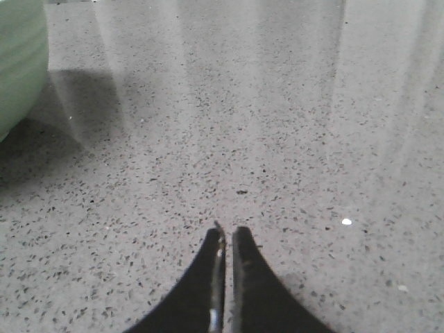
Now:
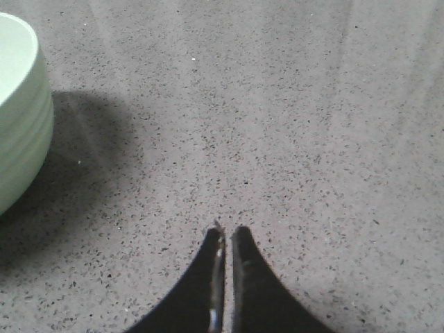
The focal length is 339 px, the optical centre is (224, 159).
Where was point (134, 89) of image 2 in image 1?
[131, 66]
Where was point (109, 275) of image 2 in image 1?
[92, 201]
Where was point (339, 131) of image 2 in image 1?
[334, 90]
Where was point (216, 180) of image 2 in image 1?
[209, 128]
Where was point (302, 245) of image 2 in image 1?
[298, 173]
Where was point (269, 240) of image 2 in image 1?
[263, 170]
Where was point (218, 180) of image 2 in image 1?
[212, 128]
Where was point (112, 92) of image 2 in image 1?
[109, 69]
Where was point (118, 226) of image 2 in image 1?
[106, 163]
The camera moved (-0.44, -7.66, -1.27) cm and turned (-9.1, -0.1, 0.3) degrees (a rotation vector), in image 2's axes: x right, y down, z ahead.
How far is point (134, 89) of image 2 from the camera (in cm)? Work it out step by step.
Same point in image 1: (131, 66)
Lens distortion: small
With the camera's turn undone = (131, 66) rotated by (9.1, 0.1, -0.3) degrees = (125, 6)
Shift in y = 6 - 89 = -83 px
Pixels from centre = 6 - 159 = -153 px
Depth = (focal length * move down - pixels from centre * move ahead) / shift = (339 * (-7.66) - (-153) * (-1.27)) / (-83) = (-2596.74 - 194.31) / (-83) = -2791.05 / (-83) = 33.6 cm
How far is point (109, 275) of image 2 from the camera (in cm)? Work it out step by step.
Same point in image 1: (92, 201)
Lens distortion: small
With the camera's turn undone = (92, 201) rotated by (9.1, 0.1, -0.3) degrees = (94, 148)
Shift in y = 148 - 275 = -127 px
Pixels from centre = 148 - 159 = -11 px
Depth = (focal length * move down - pixels from centre * move ahead) / shift = (339 * (-7.66) - (-11) * (-1.27)) / (-127) = (-2596.74 - 13.97) / (-127) = -2610.71 / (-127) = 20.6 cm
